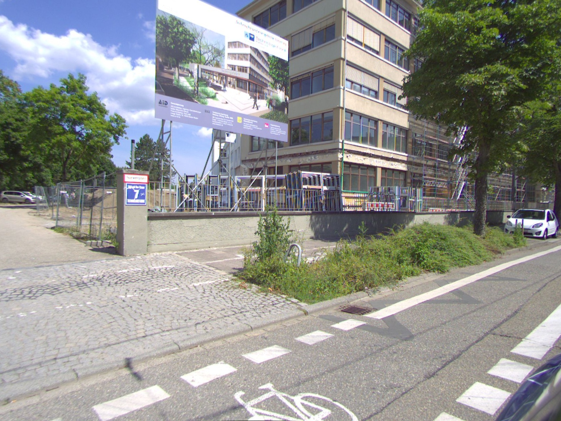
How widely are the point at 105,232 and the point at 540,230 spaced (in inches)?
736

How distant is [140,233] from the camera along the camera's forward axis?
8.16 m

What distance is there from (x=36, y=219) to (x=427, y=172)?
37060 millimetres

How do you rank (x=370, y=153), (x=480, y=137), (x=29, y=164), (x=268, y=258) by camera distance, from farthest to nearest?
(x=29, y=164), (x=370, y=153), (x=480, y=137), (x=268, y=258)

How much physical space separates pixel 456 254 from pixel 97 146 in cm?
3037

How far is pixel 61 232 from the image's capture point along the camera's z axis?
510 inches

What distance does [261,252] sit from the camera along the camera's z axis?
6.77 meters

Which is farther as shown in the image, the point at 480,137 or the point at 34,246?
the point at 480,137

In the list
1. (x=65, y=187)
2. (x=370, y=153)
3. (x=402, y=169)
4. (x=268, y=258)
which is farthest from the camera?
(x=402, y=169)

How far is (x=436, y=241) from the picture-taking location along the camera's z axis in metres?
9.28

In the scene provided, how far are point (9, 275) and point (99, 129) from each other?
26.8 metres

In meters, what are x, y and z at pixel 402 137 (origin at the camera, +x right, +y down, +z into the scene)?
(12.24, -7.07, 35.83)

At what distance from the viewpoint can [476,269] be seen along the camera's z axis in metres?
8.64

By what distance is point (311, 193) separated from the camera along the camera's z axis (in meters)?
12.8

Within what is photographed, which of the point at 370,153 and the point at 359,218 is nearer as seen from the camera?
the point at 359,218

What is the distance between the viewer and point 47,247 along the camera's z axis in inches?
355

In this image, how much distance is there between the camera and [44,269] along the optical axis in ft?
21.1

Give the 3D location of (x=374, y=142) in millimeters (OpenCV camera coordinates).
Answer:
(8711, -6060, 32802)

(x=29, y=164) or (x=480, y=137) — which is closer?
(x=480, y=137)

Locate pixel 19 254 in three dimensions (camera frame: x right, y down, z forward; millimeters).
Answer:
(-6114, 988, 7801)

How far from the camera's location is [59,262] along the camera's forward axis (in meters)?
7.07

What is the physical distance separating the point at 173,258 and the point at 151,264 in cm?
82

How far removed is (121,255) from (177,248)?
1.45 meters
